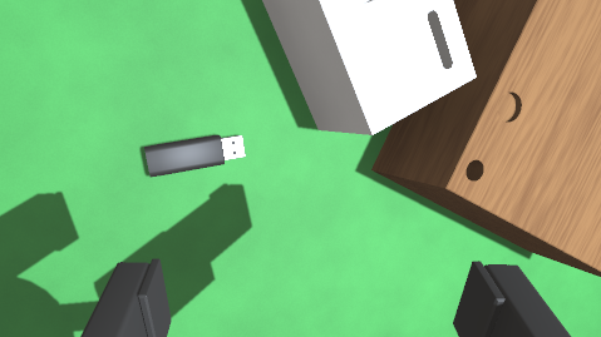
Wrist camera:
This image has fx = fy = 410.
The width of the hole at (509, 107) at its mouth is 0.6in.
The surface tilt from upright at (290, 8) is 0°.
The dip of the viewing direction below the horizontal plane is 68°.
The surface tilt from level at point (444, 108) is 90°.
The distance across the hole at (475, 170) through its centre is 0.4in.
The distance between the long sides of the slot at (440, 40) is 0.2in.
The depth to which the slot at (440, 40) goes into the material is 0.3in.
